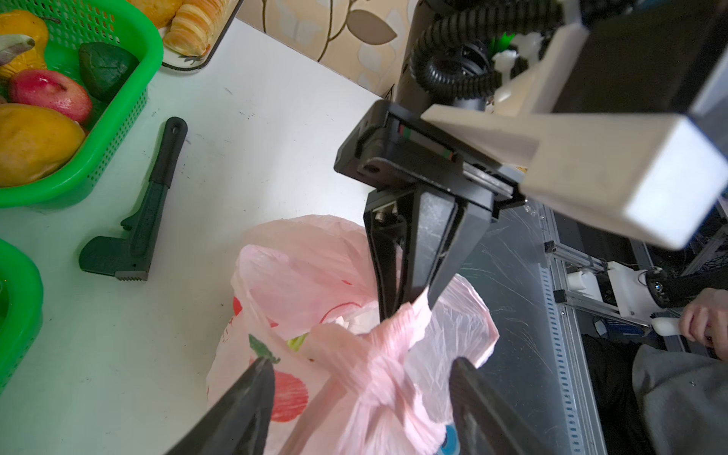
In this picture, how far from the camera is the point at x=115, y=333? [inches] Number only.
11.0

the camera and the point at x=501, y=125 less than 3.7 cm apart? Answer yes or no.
no

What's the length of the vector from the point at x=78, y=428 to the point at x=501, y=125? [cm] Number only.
42.4

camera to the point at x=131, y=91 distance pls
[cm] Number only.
27.8

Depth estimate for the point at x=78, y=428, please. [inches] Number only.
9.8

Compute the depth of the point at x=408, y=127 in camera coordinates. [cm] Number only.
11.7

